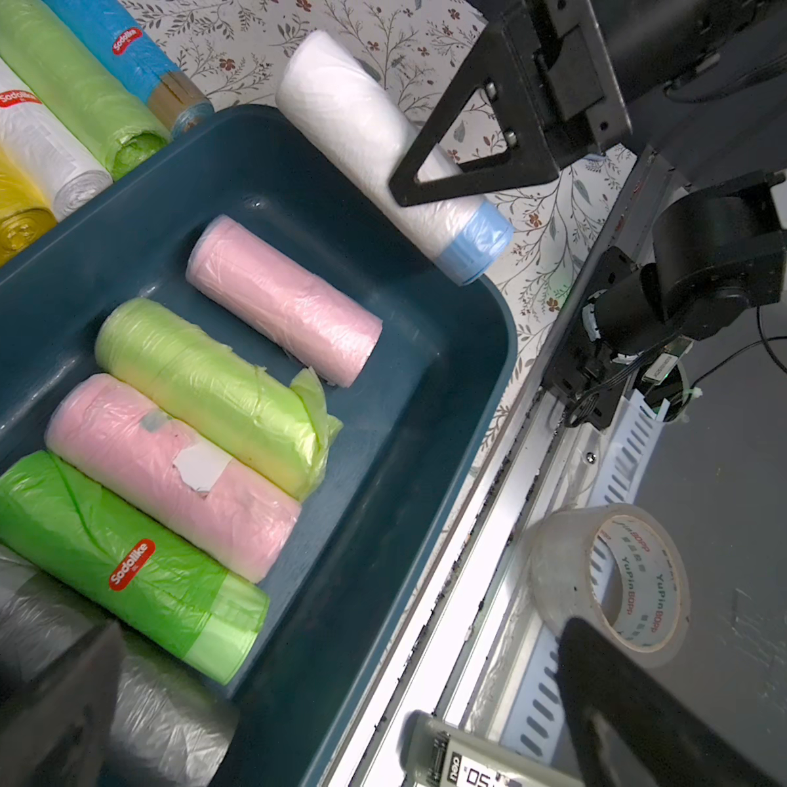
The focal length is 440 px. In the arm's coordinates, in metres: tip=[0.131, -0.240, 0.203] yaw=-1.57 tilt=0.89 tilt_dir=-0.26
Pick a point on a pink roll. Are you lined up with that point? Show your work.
Pink roll: at (247, 277)
Spot straight below the gripper: (249, 606)
Offset right in the picture ≈ -0.014 m
Offset up in the picture ≈ 0.182 m
Picture right, in the arm's axes = (cos(yaw), sin(yaw)) = (cos(-1.57), sin(-1.57)) = (0.001, -1.000)
Picture up, in the arm's axes = (-sin(yaw), cos(yaw)) = (1.000, 0.001)
Move = offset right × picture right + offset up × picture up = -0.014 × (0.001, -1.000) + 0.182 × (1.000, 0.001) = (0.182, 0.014) m
Goal = tip + move = (0.131, -0.240) + (0.182, 0.014) = (0.313, -0.226) m
Distance to move = √(0.182² + 0.014²) = 0.183 m
Lined up (within 0.02 m)? 0.183 ≥ 0.02, so no
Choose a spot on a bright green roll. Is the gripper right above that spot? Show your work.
Bright green roll: at (46, 509)
Spot straight below the gripper: (249, 606)
Offset right in the picture ≈ -0.099 m
Offset up in the picture ≈ 0.041 m
Picture right, in the arm's axes = (cos(yaw), sin(yaw)) = (cos(-1.57), sin(-1.57)) = (0.001, -1.000)
Picture up, in the arm's axes = (-sin(yaw), cos(yaw)) = (1.000, 0.001)
Move = offset right × picture right + offset up × picture up = -0.099 × (0.001, -1.000) + 0.041 × (1.000, 0.001) = (0.041, 0.099) m
Goal = tip + move = (0.131, -0.240) + (0.041, 0.099) = (0.172, -0.141) m
Distance to move = √(0.041² + 0.099²) = 0.107 m
Lined up (within 0.02 m)? 0.107 ≥ 0.02, so no
